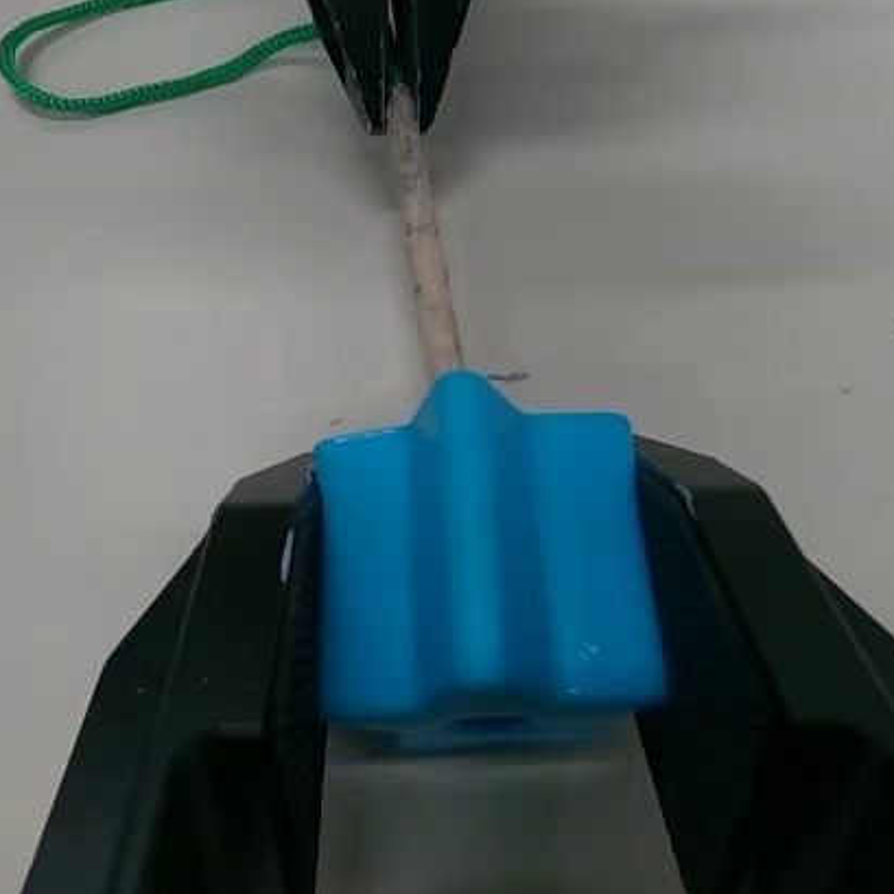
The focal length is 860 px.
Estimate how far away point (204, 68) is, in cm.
14.2
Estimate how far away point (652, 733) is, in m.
0.075
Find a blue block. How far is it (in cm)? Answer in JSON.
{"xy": [486, 606], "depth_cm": 7.0}
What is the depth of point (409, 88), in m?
0.111
